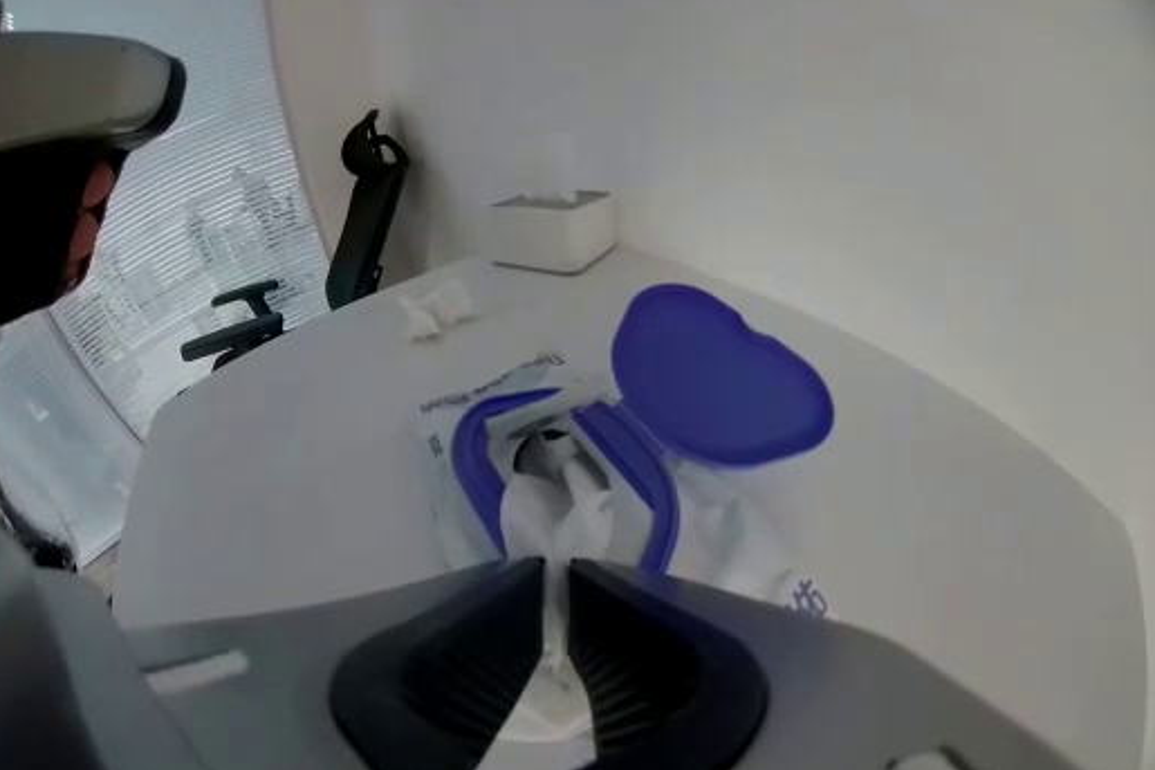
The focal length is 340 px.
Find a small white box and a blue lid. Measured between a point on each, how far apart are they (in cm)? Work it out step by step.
Small white box: at (548, 234), depth ≈ 33.9 cm
Blue lid: at (723, 393), depth ≈ 14.1 cm
Difference in the image plane ≈ 19.0 cm
Depth difference = 33.9 - 14.1 = 19.8 cm
Straight-line distance = sqrt(difference in the image plane^2 + depth difference^2) = sqrt(19.0^2 + 19.8^2) = 27.4 cm
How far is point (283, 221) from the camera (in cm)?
141.3
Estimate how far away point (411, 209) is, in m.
0.895
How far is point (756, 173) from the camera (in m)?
0.247
